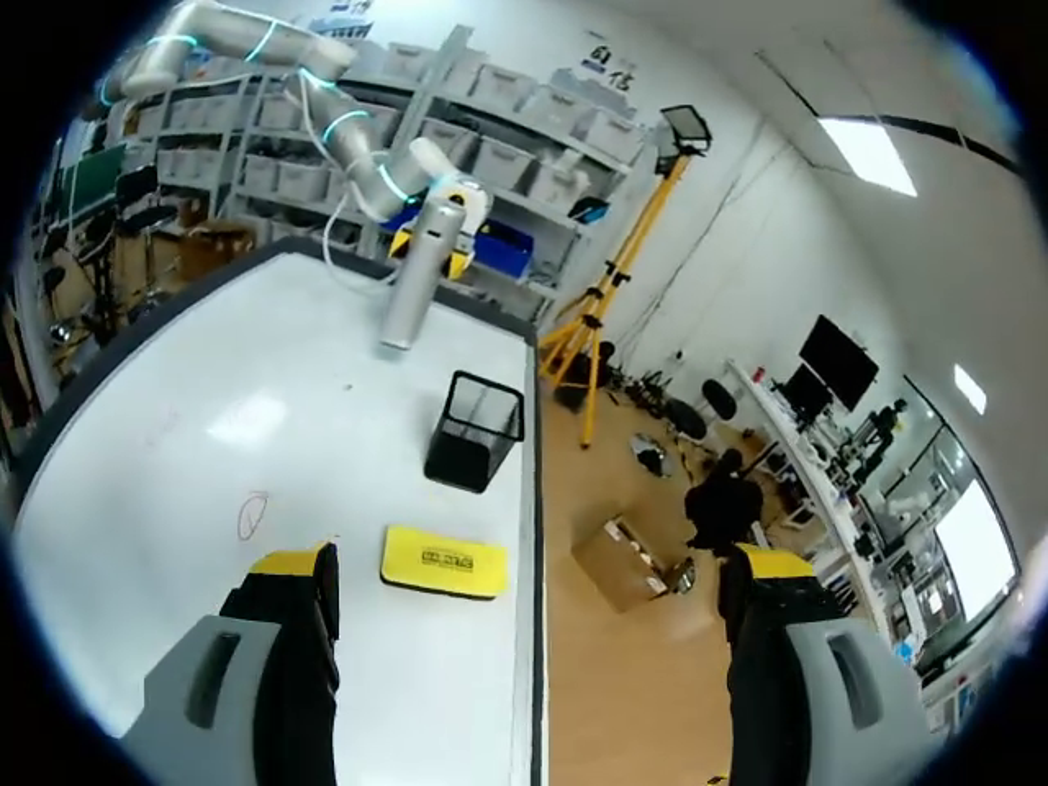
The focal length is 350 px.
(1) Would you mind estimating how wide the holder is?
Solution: 0.070 metres
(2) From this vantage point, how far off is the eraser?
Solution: 0.263 metres
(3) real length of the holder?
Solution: 0.121 metres
